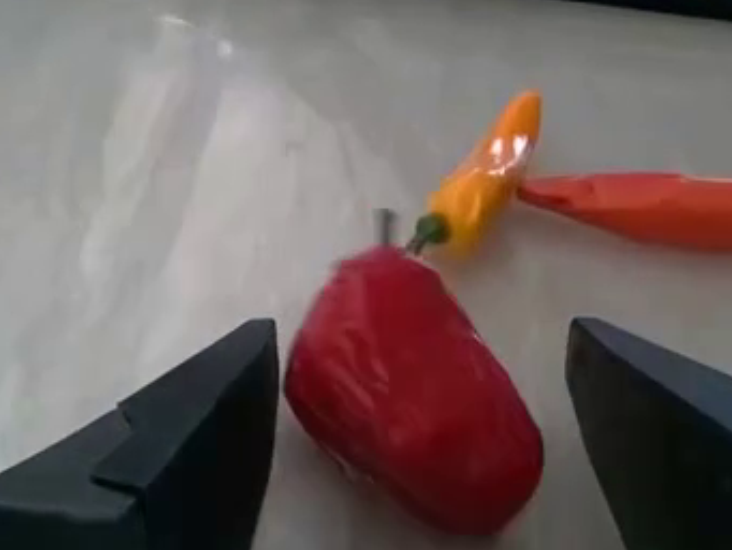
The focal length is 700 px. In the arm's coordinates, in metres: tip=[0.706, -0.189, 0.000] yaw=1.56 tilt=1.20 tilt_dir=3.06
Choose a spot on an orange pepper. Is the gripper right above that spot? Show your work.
Orange pepper: pixel (471, 198)
Spot straight below the gripper: (418, 377)
Offset right in the image ≈ 0.019 m
Offset up in the image ≈ 0.063 m
Image right, in the arm's axes = (cos(yaw), sin(yaw)) = (cos(1.56), sin(1.56)) = (0.011, 1.000)
Image up, in the arm's axes = (-sin(yaw), cos(yaw)) = (-1.000, 0.011)
Move = offset right × image right + offset up × image up = 0.019 × (0.011, 1.000) + 0.063 × (-1.000, 0.011) = (-0.063, 0.020) m
Target = tip + move = (0.706, -0.189) + (-0.063, 0.020) = (0.643, -0.169) m
Length of the move = √((-0.063)² + 0.020²) = 0.066 m
Lined up (within 0.02 m)? 0.066 ≥ 0.02, so no
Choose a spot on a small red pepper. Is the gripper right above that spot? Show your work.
Small red pepper: pixel (666, 209)
Spot straight below the gripper: (418, 377)
Offset right in the image ≈ 0.073 m
Offset up in the image ≈ 0.071 m
Image right, in the arm's axes = (cos(yaw), sin(yaw)) = (cos(1.56), sin(1.56)) = (0.011, 1.000)
Image up, in the arm's axes = (-sin(yaw), cos(yaw)) = (-1.000, 0.011)
Move = offset right × image right + offset up × image up = 0.073 × (0.011, 1.000) + 0.071 × (-1.000, 0.011) = (-0.070, 0.074) m
Target = tip + move = (0.706, -0.189) + (-0.070, 0.074) = (0.636, -0.115) m
Length of the move = √((-0.070)² + 0.074²) = 0.102 m
Lined up (within 0.02 m)? 0.102 ≥ 0.02, so no
